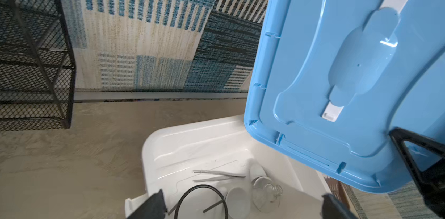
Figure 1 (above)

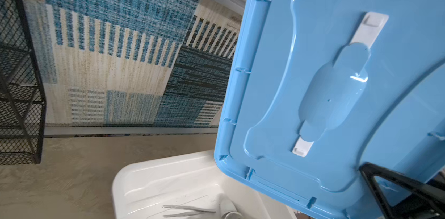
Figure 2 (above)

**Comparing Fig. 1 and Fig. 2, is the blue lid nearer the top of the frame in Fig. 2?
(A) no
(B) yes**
(A) no

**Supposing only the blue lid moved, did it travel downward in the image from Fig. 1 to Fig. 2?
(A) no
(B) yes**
(B) yes

